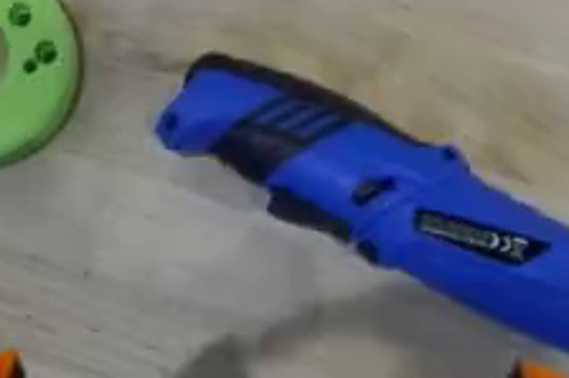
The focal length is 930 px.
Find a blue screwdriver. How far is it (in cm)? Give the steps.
Location: (382, 189)
Edges: (405, 273), (461, 156)
Span in pixels = √((461 - 405)² + (273 - 156)²) = 130 px
True span ≈ 5.1 cm
Distance from the camera = focal length × true span / span in pixels = 930 × 5.1 / 130 = 36.5 cm
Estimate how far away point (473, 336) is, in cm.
39.3
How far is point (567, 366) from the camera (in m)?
0.391
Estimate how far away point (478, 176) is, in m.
0.393
